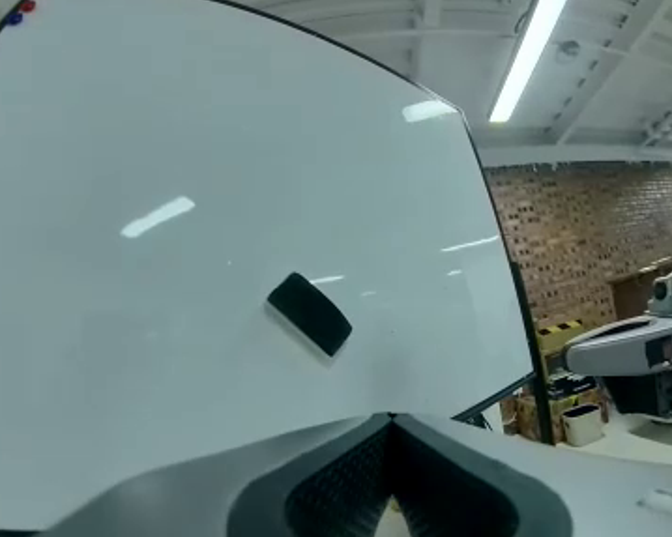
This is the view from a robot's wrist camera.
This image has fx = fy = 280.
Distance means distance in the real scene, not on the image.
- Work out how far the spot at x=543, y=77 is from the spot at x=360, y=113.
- Approximately 114.1 in
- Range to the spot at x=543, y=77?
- Approximately 80.3 in
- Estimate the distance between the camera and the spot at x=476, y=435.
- Approximately 3.0 in
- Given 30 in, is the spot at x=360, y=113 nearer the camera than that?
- Yep
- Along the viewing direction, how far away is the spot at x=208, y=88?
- Approximately 16.8 in
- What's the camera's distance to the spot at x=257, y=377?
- Approximately 13.1 in
